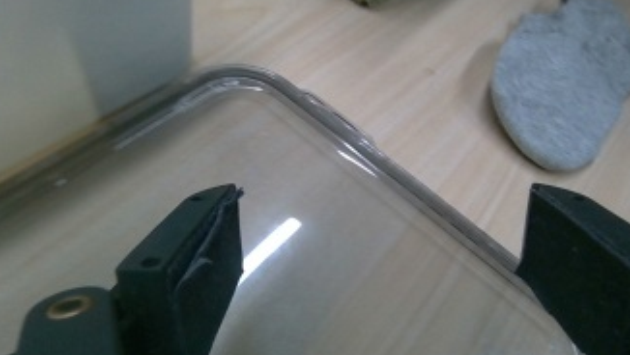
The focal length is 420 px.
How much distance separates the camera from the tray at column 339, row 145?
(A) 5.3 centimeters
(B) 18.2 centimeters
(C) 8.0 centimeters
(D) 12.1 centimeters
B
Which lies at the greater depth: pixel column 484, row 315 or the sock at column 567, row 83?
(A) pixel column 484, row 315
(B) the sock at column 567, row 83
B
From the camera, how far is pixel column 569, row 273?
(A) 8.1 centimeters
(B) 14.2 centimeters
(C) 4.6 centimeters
A
